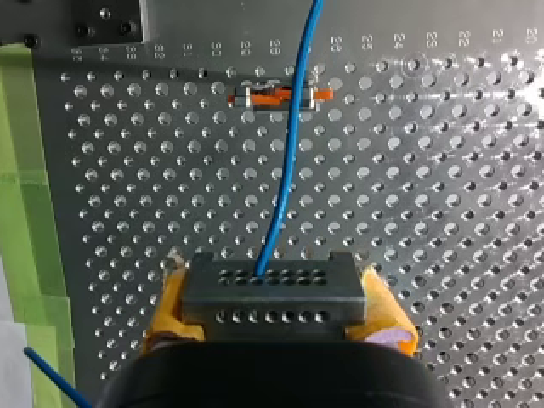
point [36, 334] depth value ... 421 mm
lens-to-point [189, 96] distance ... 358 mm
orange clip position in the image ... [276, 96]
